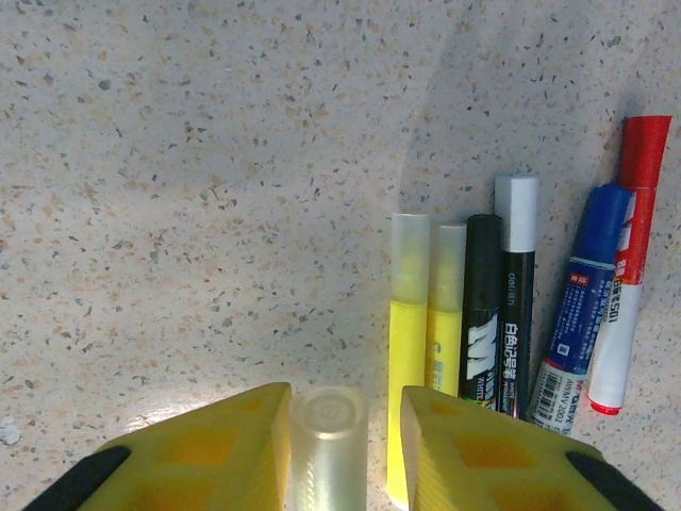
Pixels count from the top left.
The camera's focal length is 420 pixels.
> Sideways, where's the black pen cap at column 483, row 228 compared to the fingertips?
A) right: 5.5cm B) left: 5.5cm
A
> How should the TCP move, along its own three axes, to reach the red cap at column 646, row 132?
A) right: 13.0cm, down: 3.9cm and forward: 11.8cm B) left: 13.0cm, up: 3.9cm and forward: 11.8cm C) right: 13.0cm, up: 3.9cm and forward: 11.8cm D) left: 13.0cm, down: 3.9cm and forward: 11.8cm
C
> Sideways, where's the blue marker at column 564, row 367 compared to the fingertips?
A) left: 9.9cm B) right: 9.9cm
B
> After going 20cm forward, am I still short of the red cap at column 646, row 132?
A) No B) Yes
A
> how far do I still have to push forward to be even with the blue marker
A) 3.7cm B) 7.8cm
B
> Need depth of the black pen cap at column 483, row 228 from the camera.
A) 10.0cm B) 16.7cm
B
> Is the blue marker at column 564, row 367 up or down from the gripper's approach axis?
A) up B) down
B
